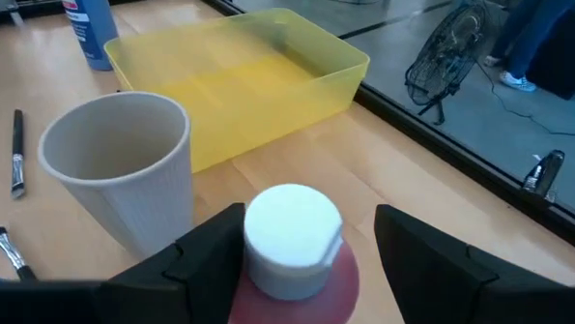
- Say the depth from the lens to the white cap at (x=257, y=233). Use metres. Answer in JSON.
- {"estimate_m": 0.082}
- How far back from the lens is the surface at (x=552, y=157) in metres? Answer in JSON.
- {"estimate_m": 0.306}
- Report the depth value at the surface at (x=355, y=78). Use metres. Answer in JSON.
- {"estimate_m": 0.361}
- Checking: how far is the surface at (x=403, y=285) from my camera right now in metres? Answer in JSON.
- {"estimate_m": 0.087}
